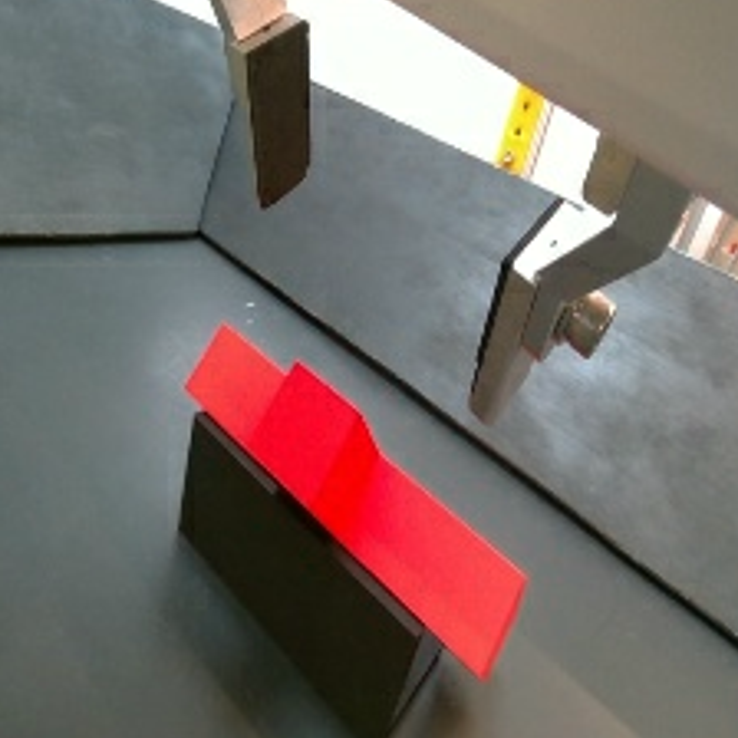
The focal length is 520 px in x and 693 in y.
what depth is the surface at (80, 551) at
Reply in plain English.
Its depth is about 8.4 in.
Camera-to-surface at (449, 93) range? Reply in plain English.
Depth: 31.5 in.
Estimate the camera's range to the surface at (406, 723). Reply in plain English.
I'd say 8.3 in.
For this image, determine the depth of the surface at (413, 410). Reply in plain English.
It's 16.7 in away.
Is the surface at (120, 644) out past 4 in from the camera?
yes
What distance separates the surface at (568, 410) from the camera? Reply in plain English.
Roughly 15.8 in.
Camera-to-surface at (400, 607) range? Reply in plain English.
I'd estimate 7.2 in.
